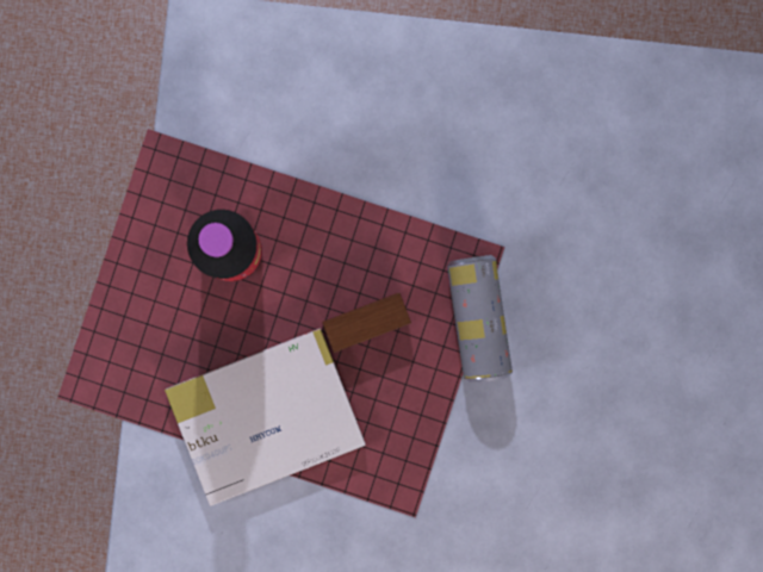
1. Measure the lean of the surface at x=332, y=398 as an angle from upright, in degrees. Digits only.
90
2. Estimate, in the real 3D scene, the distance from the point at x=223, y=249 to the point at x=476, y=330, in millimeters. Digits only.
309
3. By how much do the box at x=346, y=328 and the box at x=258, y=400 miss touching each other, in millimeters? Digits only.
5
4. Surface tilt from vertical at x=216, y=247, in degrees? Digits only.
89
